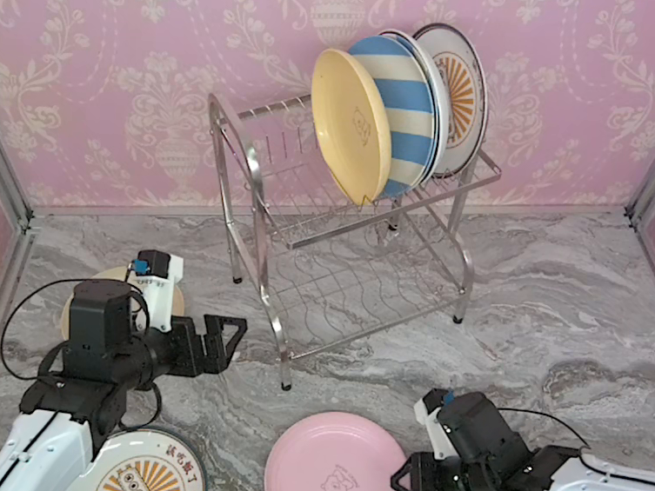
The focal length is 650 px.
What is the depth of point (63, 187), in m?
1.252
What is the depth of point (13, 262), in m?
1.220
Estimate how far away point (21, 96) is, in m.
1.081
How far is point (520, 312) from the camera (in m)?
1.089
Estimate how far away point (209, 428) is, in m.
0.957
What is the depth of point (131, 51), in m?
1.015
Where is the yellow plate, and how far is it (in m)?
(351, 135), 0.860 m
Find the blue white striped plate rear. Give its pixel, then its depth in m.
(413, 119), 0.790 m
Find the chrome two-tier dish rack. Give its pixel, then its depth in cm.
(328, 271), 107.6 cm
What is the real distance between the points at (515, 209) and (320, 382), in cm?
55.3
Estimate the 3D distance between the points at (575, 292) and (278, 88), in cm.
61.5
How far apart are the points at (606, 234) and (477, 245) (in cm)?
24.7
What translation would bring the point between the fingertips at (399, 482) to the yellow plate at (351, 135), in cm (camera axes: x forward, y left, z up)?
-2.9, 6.8, 47.3
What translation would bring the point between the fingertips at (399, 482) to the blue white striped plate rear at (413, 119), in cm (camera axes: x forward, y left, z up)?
-9.9, -0.1, 47.7
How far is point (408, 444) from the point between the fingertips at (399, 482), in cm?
6.9
